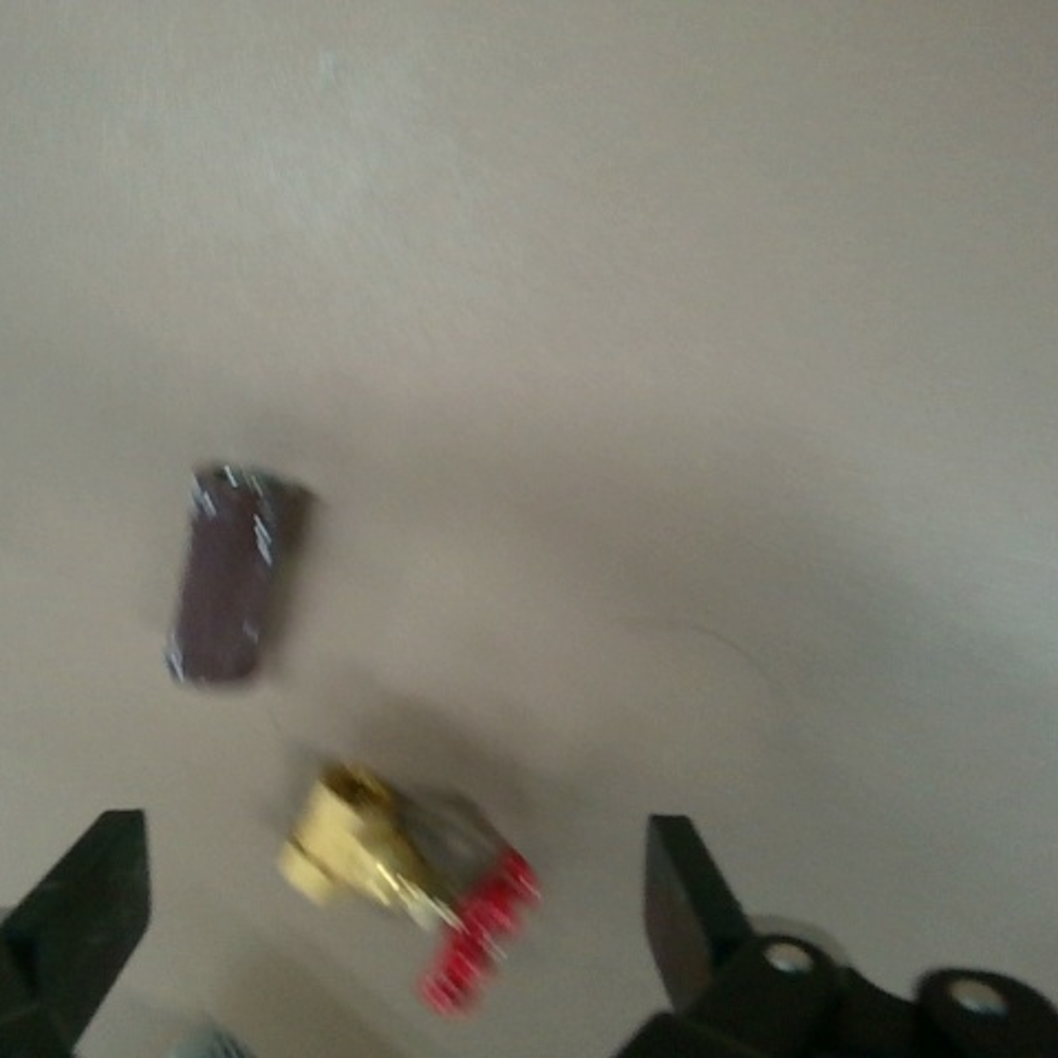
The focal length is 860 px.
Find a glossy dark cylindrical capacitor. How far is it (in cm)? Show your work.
Pixel: (245, 508)
Edges: (216, 682), (250, 469)
Size in pixels = √((250 - 216)² + (682 - 469)²) = 216 px
True size ≈ 6.3 cm
Distance from the camera = focal length × true size / size in pixels = 860 × 6.3 / 216 = 25.1 cm
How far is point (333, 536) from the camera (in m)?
0.261
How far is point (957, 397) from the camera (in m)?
0.237
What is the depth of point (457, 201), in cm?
23.9
